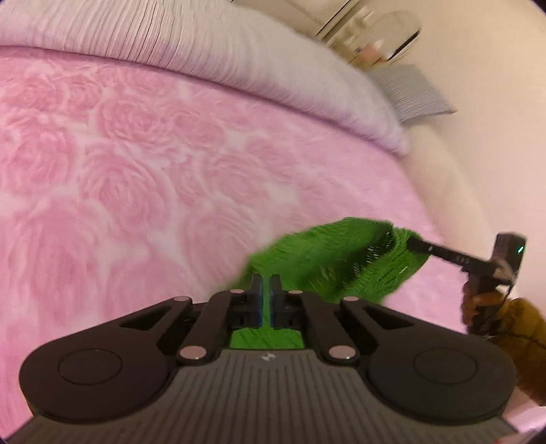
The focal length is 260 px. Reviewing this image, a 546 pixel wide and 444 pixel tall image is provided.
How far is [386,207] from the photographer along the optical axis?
2.479ft

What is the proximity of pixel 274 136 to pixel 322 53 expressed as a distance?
53.4 cm

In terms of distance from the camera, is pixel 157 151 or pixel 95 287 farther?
pixel 157 151

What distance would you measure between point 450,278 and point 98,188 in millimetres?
1188

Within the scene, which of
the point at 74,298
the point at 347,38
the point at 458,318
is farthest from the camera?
the point at 347,38

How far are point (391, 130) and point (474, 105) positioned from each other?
2.079 ft

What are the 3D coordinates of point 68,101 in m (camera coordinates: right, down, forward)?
(-0.304, -0.177, 0.267)

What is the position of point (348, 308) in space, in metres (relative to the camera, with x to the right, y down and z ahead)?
(0.029, 0.033, 0.086)

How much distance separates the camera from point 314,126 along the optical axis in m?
0.712

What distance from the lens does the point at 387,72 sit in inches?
42.66

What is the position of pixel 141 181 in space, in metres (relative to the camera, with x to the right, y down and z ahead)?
(-0.164, -0.048, 0.299)

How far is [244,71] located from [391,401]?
0.605 m

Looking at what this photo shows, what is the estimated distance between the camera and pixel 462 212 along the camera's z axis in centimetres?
93.2

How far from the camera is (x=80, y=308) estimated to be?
0.609 ft

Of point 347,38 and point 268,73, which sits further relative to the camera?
point 347,38

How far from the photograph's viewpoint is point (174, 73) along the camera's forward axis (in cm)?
44.4

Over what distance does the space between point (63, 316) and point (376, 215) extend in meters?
0.715

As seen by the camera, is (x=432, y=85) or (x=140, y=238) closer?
(x=140, y=238)

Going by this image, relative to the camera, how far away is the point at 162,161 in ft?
1.096

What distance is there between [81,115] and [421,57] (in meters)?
1.716

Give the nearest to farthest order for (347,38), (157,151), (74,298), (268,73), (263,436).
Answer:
(263,436) < (74,298) < (157,151) < (268,73) < (347,38)

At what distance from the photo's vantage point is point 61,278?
0.611 ft

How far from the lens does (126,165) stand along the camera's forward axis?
29.5 centimetres
